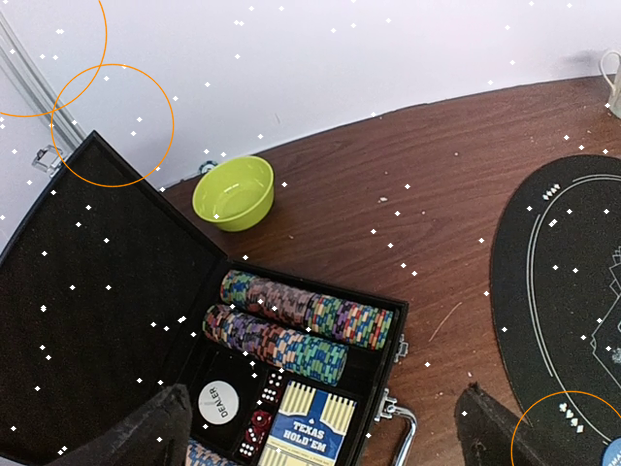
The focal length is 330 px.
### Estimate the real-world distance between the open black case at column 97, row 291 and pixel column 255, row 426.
The distance is about 19.5cm.

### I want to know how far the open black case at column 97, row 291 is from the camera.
Roughly 25.1cm.

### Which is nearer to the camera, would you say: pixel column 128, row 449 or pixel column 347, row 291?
Going with pixel column 128, row 449.

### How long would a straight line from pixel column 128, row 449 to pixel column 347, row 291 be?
Somewhere around 26.9cm.

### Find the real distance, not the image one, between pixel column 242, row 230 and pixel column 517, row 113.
About 49.3cm apart.

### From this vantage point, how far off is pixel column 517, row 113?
Looks like 46.4cm.

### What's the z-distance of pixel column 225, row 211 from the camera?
About 43.8cm from the camera.

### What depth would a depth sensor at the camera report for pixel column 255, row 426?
That's 27.3cm.

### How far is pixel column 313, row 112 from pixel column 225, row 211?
Roughly 21.3cm in a straight line.

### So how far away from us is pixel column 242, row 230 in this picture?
I'd estimate 43.3cm.

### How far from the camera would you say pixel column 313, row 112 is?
Close to 49.7cm.

